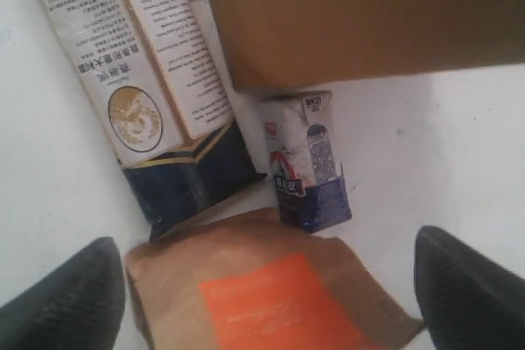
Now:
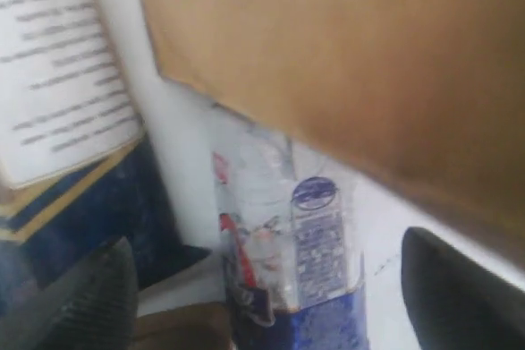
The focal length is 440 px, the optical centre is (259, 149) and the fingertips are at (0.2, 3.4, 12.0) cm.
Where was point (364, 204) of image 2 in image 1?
[339, 140]
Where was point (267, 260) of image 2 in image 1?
[299, 164]
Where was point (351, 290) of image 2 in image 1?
[338, 177]
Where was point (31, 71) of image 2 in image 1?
[198, 89]
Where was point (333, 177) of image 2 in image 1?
[324, 124]
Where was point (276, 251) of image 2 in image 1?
[303, 159]
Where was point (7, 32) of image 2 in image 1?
[189, 74]
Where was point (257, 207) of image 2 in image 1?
[293, 140]
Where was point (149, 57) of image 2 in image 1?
[230, 82]
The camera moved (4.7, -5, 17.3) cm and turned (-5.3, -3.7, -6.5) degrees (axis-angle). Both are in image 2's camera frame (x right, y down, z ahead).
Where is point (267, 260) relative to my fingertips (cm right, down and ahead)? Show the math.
Same point in image 1: (299, 164)
Lens distortion: small
Corrected for the turn = (299, 164) rotated by (5.3, 3.7, 6.5) degrees = (328, 129)
Disparity in y = 129 - 260 = -131 px
Pixels from centre = 129 - 149 = -20 px
Depth = (focal length * move down - pixels from centre * move ahead) / disparity = (440 * (-5) - (-20) * 17.3) / (-131) = (-2200 - (-346)) / (-131) = -1854 / (-131) = 14.2 cm
Right of the camera = (x - centre x) * depth / focal length = (267 - 259) * 14.2 / 440 = 0.3 cm
Down from the camera = (y - centre y) * depth / focal length = (260 - 149) * 14.2 / 440 = 3.6 cm
From the fingertips = (right, down, depth) - fingertips = (0.3, 3.6, 14.2) - (0.2, 3.4, 12.0) = (0.1, 0.2, 2.2) cm
Between the fingers? no
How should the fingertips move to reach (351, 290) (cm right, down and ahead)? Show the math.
Same point in image 1: (338, 177)
Lens distortion: small
Corrected for the turn = (338, 177) rotated by (5.3, 3.7, 6.5) degrees = (366, 147)
Disparity in y = 147 - 290 = -143 px
Pixels from centre = 147 - 149 = -2 px
Depth = (focal length * move down - pixels from centre * move ahead) / disparity = (440 * (-5) - (-2) * 17.3) / (-143) = (-2200 - (-34.6)) / (-143) = -2165.4 / (-143) = 15.1 cm
Right of the camera = (x - centre x) * depth / focal length = (351 - 259) * 15.1 / 440 = 3.2 cm
Down from the camera = (y - centre y) * depth / focal length = (290 - 149) * 15.1 / 440 = 4.8 cm
From the fingertips = (right, down, depth) - fingertips = (3.2, 4.8, 15.1) - (0.2, 3.4, 12.0) = (3.0, 1.4, 3.1) cm
Between the fingers? no
